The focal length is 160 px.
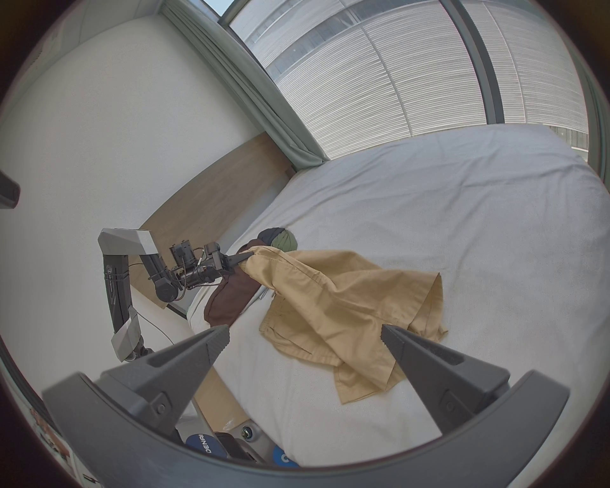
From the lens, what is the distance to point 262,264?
1.322 ft

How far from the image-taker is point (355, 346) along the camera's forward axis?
0.254m

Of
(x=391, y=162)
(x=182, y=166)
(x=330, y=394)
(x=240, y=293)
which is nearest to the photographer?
(x=330, y=394)

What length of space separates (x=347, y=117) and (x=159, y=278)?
1.393 m

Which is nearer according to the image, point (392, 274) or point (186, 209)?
point (392, 274)

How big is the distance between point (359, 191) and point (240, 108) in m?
1.312

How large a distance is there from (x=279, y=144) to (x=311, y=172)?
14.31 inches

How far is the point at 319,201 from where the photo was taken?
2.528 feet

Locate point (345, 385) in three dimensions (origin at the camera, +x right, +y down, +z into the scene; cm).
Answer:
(7.3, 25.2, 23.2)

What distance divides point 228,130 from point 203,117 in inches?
8.51

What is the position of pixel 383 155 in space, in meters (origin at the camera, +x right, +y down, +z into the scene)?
(0.440, -0.491, 0.795)

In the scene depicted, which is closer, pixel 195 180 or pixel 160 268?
pixel 160 268

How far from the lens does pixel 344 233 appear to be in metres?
0.528

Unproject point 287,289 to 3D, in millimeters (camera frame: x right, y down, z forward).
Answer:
(-40, 107, 381)

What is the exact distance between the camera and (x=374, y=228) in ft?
1.528

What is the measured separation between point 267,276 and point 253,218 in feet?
2.876

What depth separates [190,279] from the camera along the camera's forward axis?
372 millimetres

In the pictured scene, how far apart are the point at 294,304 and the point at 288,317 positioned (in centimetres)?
7.3

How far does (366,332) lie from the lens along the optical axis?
0.851ft

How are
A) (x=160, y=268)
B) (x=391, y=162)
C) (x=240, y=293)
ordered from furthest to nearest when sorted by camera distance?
(x=391, y=162)
(x=240, y=293)
(x=160, y=268)

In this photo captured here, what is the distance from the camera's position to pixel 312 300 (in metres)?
0.359

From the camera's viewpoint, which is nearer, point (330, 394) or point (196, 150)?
point (330, 394)

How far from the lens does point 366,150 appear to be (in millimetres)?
992
